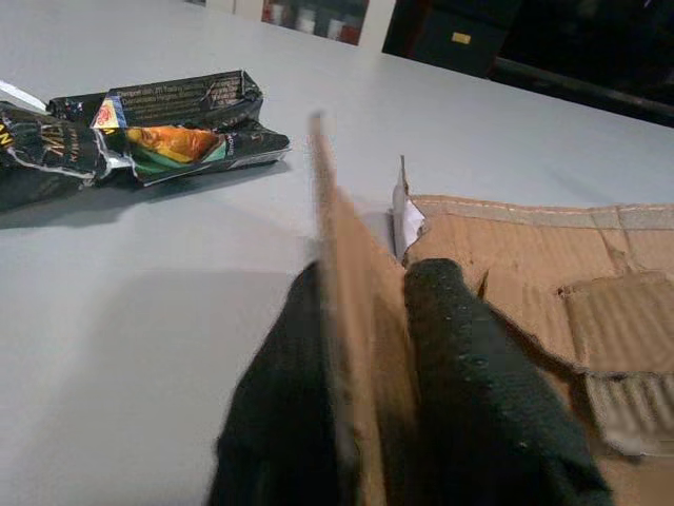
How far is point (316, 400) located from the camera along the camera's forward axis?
0.06 metres

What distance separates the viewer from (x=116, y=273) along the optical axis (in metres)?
0.12

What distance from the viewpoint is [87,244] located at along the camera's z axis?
0.417 ft

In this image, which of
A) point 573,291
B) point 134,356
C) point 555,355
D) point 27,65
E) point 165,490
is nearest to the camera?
point 165,490

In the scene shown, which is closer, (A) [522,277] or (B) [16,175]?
(B) [16,175]

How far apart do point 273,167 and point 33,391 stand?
0.14 m

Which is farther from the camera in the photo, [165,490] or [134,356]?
[134,356]

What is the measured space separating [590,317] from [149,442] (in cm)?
14.0

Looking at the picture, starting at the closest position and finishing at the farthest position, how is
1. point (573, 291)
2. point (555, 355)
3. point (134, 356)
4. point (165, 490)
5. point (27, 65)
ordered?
1. point (165, 490)
2. point (134, 356)
3. point (555, 355)
4. point (573, 291)
5. point (27, 65)

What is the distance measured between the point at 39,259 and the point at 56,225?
0.66 inches

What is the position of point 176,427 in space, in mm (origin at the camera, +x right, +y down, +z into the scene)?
(-34, 36, 89)

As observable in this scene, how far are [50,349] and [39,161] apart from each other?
56mm

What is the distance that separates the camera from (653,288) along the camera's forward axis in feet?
0.52

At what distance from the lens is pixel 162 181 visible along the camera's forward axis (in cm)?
16.4

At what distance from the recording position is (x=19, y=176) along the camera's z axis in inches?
4.67

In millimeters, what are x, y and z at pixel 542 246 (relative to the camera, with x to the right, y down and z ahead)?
(95, -3, 199)

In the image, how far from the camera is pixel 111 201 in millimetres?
146

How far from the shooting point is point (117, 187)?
0.504 ft

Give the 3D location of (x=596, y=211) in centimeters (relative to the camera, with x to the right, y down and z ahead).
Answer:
(12.6, -2.0, 21.0)

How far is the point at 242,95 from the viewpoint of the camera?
19.6 centimetres

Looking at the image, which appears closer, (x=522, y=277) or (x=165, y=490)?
(x=165, y=490)

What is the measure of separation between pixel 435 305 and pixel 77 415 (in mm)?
74

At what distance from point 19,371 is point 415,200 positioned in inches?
6.36
